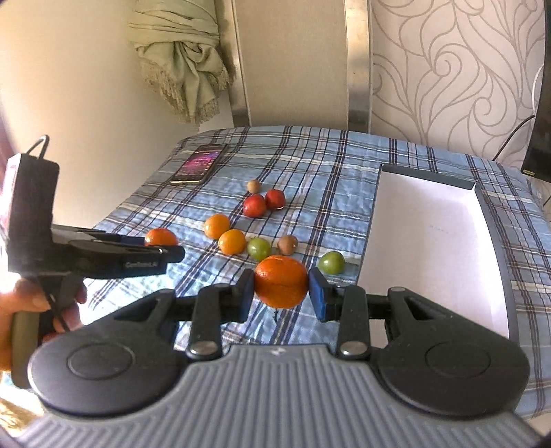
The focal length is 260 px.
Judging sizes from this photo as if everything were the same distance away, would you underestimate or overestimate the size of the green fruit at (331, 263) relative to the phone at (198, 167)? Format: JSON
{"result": "overestimate"}
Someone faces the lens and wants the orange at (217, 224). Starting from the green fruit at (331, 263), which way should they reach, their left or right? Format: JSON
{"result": "right"}
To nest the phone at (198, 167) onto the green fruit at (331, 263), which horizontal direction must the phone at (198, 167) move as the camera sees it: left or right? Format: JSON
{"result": "right"}
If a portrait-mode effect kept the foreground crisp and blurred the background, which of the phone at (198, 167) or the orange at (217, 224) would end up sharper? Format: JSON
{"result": "the orange"}
